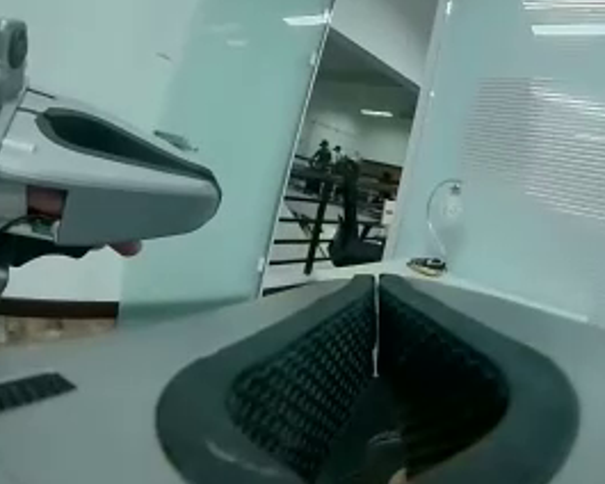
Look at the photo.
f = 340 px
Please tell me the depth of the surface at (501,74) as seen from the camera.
around 1.18 m
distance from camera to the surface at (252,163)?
around 2.05 m
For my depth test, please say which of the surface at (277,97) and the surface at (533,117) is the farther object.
the surface at (277,97)
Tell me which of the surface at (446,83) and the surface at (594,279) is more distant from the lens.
the surface at (446,83)
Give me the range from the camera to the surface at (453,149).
around 1.40 m
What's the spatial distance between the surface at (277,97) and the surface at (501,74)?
around 1.30 m
